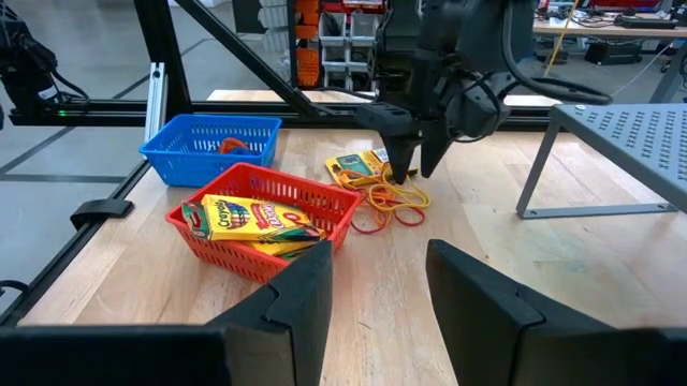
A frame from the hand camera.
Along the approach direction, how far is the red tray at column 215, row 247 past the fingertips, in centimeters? 17.9 centimeters
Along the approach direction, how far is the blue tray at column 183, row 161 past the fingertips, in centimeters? 31.0 centimeters
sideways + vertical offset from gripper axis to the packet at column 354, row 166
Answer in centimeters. 0.2 centimeters right; 7.8 centimeters down
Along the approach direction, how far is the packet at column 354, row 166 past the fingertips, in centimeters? 37.2 centimeters
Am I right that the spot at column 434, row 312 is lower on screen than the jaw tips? Yes
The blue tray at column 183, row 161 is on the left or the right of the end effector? Left
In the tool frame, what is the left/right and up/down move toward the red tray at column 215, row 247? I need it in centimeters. 12.7 centimeters left; 9.8 centimeters down
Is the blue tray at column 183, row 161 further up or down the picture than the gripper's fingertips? Up
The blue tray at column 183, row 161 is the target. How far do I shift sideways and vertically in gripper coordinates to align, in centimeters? 20.7 centimeters left; 5.4 centimeters down
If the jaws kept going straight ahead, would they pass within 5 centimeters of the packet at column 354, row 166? No
